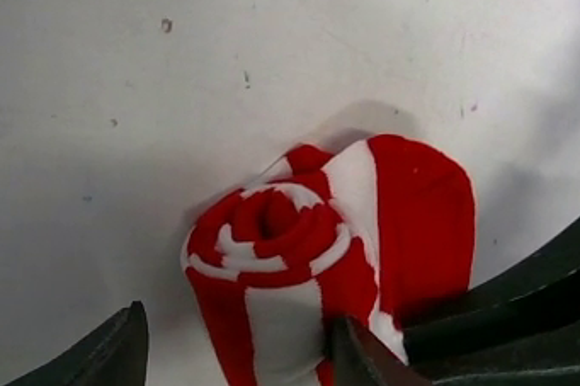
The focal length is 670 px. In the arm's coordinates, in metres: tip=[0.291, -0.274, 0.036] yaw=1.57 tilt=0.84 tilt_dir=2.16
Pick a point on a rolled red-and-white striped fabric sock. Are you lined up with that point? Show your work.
Rolled red-and-white striped fabric sock: pixel (303, 262)
Spot straight below the gripper: (226, 317)
Gap right in the picture ≈ 0.014 m
Gap up in the picture ≈ 0.014 m
Picture right, in the arm's axes = (cos(yaw), sin(yaw)) = (cos(1.57), sin(1.57)) = (0.001, 1.000)
Picture up, in the arm's axes = (-sin(yaw), cos(yaw)) = (-1.000, 0.001)
Move = gap right · picture right + gap up · picture up = 0.014 · (0.001, 1.000) + 0.014 · (-1.000, 0.001) = (-0.014, 0.014) m
Goal = tip + move = (0.291, -0.274) + (-0.014, 0.014) = (0.277, -0.260) m
Length of the move = √((-0.014)² + 0.014²) = 0.01980 m
Lined up (within 0.02 m)? 0.01980 < 0.02, so yes
